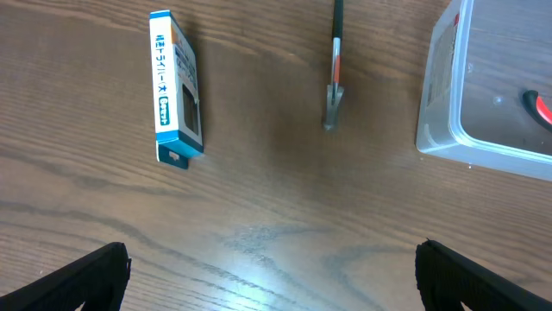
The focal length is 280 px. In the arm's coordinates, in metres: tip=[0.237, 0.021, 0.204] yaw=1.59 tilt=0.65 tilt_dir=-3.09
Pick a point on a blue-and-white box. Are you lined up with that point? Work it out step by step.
Blue-and-white box: pixel (178, 136)
Going straight down, the gripper lands at: (282, 224)
Error right in the picture: about -0.093 m
Error up in the picture: about 0.079 m
Picture right, in the arm's axes = (cos(yaw), sin(yaw)) = (cos(1.59), sin(1.59)) = (-0.019, 1.000)
Picture up, in the arm's axes = (-sin(yaw), cos(yaw)) = (-1.000, -0.019)
Move = error right * picture right + error up * picture up = -0.093 * (-0.019, 1.000) + 0.079 * (-1.000, -0.019) = (-0.077, -0.095) m
Target = tip + move = (0.237, 0.021) + (-0.077, -0.095) = (0.160, -0.074) m
Distance to move = sqrt((-0.077)^2 + (-0.095)^2) = 0.122 m
Lined up (within 0.02 m)? 0.122 >= 0.02, so no
